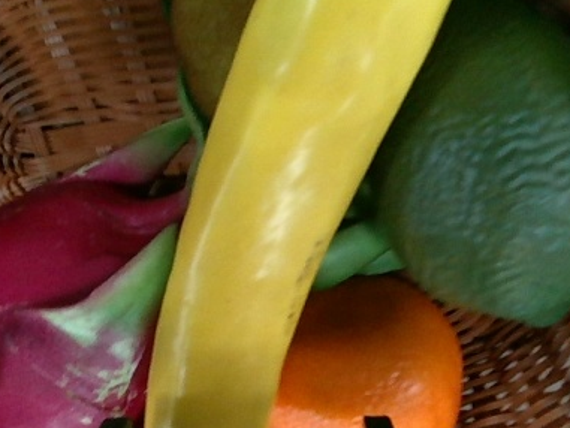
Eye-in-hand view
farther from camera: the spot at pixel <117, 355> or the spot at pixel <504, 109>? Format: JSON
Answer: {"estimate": "spot at pixel <117, 355>"}
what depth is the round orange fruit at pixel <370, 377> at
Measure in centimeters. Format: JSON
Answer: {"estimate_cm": 17.2}
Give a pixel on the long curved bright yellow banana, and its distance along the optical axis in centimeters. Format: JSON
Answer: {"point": [296, 196], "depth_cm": 13.3}
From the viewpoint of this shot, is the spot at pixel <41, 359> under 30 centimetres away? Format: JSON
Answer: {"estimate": true}
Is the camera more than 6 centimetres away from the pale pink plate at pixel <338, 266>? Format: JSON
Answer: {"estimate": null}
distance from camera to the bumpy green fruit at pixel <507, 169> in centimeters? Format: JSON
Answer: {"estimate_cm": 12.7}
